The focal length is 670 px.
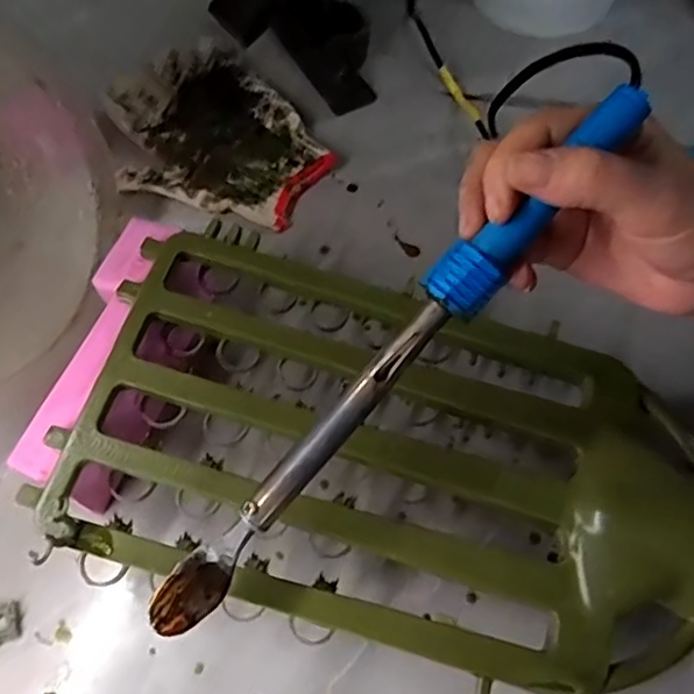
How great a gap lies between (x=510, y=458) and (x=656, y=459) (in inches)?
3.39

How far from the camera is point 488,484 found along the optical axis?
0.341m

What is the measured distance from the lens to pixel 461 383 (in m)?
0.359

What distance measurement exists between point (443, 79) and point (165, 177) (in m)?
0.241

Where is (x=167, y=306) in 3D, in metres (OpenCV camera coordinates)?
(-0.098, -0.022, 0.365)

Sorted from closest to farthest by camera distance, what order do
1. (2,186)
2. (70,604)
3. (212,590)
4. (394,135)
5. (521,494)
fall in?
(212,590), (521,494), (70,604), (2,186), (394,135)

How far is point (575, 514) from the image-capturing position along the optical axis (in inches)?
13.28

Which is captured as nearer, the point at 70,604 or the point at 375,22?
the point at 70,604

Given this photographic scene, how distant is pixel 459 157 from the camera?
51.4 cm

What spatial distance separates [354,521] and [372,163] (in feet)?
1.073

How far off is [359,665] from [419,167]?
36.0 centimetres

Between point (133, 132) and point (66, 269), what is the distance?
0.479ft

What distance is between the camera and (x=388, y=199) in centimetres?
50.4

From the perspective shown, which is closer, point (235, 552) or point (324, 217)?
point (235, 552)

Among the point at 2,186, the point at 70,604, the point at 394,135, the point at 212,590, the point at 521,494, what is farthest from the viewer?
the point at 394,135

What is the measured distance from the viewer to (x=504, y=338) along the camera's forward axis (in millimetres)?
372

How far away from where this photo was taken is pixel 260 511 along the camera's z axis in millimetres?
277

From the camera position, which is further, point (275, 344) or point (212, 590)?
point (275, 344)

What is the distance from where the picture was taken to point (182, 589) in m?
0.281

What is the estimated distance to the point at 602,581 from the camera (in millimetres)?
317

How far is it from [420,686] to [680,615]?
0.134 meters

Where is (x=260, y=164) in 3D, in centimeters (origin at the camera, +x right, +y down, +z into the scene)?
(-6.6, -13.8, 51.0)

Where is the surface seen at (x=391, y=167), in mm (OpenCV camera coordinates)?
(36, -145, 541)
